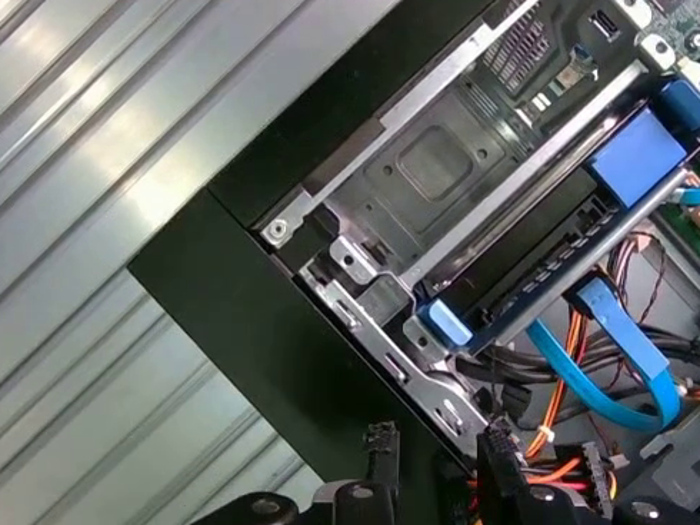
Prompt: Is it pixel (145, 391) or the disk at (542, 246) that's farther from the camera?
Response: Pixel (145, 391)

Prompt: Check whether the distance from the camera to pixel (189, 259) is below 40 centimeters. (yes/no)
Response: Yes

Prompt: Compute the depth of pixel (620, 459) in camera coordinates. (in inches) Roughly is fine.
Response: 13 inches

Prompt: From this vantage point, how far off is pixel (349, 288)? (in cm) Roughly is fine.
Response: 19 centimeters

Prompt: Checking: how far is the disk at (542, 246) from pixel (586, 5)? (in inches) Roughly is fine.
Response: 3 inches

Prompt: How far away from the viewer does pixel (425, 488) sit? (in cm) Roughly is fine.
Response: 17 centimeters

